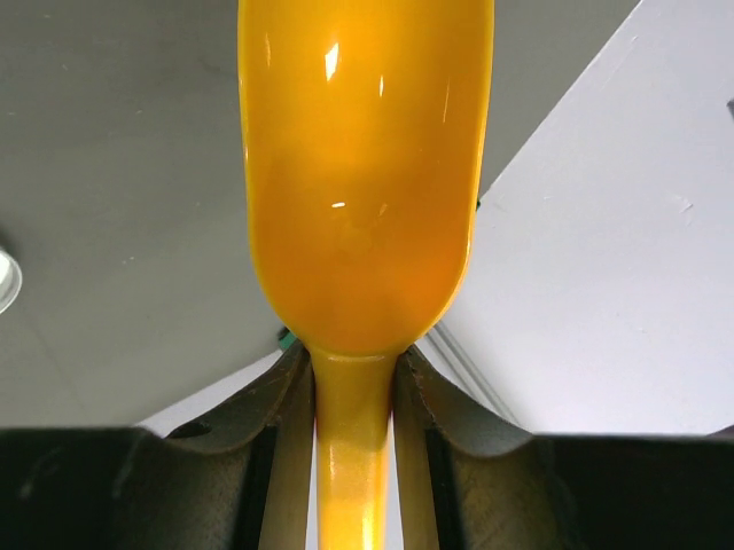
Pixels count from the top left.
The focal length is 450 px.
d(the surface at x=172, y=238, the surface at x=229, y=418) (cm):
23.4
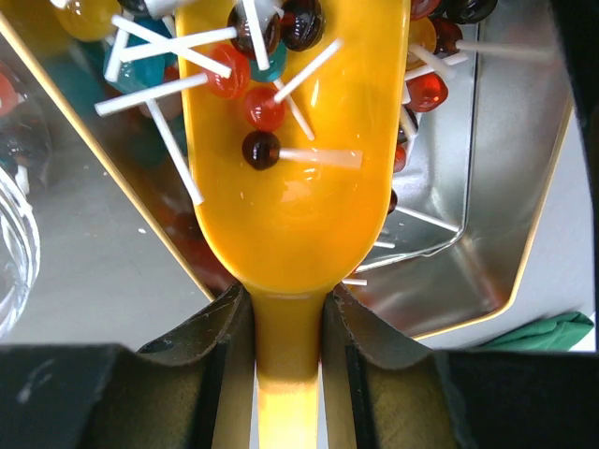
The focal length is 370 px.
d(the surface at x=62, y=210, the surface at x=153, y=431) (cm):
12.2
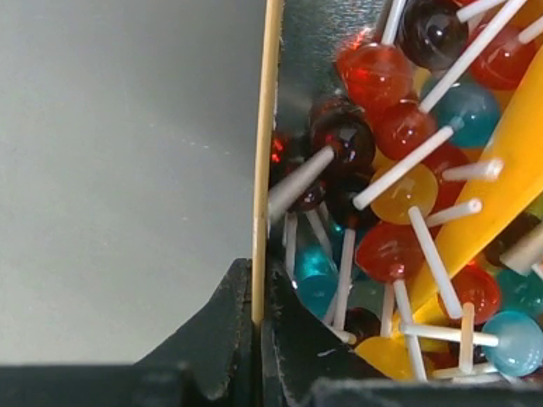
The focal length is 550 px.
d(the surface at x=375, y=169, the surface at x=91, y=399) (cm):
10.5
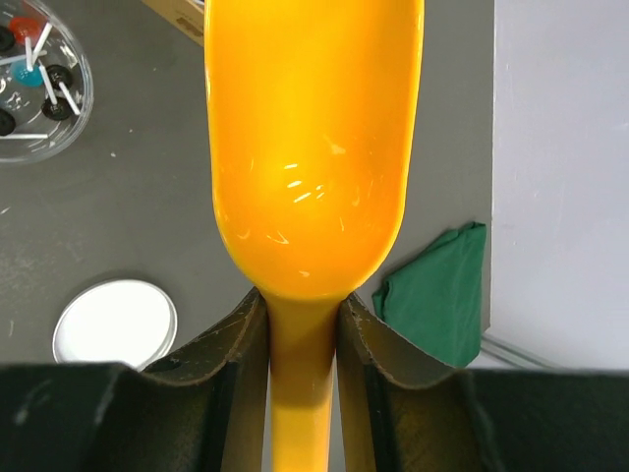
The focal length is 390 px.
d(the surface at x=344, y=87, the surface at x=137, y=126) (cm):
21.2
